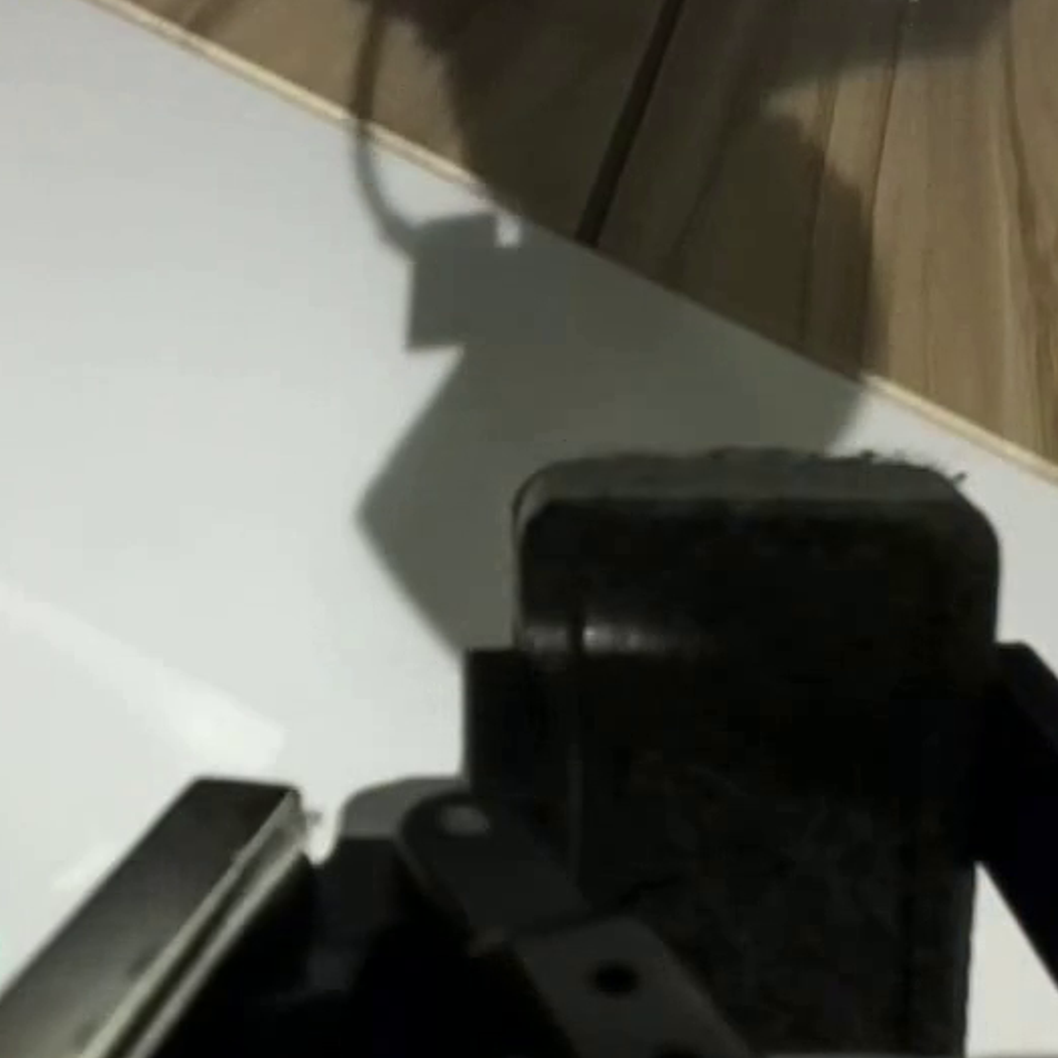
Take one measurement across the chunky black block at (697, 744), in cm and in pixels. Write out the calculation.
True size ≈ 5.4 cm
Edges: (467, 728), (970, 765)
Size in pixels = √((970 - 467)² + (765 - 728)²) = 504 px
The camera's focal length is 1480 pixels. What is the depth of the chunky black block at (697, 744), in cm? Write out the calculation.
Distance from the camera = focal length · true size / size in pixels = 1480 · 5.4 / 504 = 15.9 cm
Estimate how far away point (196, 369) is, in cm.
51.2
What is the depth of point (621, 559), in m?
0.157
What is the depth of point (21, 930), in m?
0.373
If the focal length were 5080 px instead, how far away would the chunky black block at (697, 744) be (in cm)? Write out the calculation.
Distance from the camera = focal length · true size / size in pixels = 5080 · 5.4 / 504 = 54.4 cm
